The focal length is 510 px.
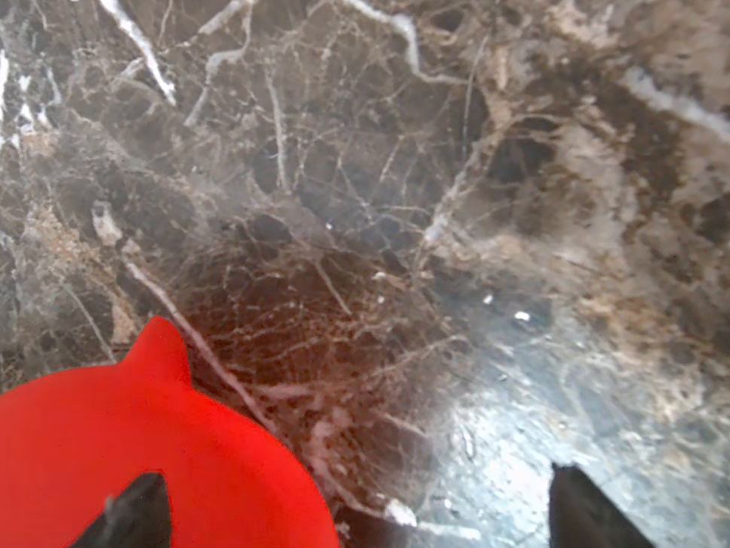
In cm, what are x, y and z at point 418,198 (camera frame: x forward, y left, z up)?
(13.7, -1.4, 2.0)

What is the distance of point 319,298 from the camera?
0.515 ft

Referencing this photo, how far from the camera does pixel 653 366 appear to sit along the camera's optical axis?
4.85 inches

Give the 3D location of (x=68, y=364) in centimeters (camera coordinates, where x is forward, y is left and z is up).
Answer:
(21.5, 12.4, -3.4)

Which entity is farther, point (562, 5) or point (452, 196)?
point (452, 196)

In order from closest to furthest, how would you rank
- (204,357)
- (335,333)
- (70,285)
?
(335,333)
(204,357)
(70,285)

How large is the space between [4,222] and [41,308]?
0.126 feet

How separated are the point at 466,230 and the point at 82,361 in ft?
0.549

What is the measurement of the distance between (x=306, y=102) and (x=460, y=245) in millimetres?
59

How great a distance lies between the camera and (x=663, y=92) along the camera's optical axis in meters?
0.108

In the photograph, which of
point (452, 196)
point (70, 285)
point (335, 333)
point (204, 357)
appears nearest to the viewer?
point (452, 196)

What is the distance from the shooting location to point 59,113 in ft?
0.613

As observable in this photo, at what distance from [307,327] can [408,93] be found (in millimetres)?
73

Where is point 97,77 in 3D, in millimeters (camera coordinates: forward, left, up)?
(175, 97, 66)

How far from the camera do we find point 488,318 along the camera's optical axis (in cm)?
13.7

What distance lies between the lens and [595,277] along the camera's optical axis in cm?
12.3

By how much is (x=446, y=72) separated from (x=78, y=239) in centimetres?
15.5

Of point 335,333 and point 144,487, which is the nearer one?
point 144,487

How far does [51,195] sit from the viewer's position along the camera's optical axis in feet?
0.649

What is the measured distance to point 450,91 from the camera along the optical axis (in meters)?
0.126

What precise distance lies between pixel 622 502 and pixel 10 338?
9.60 inches

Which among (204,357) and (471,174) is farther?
(204,357)

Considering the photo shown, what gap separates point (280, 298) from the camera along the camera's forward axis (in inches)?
6.42
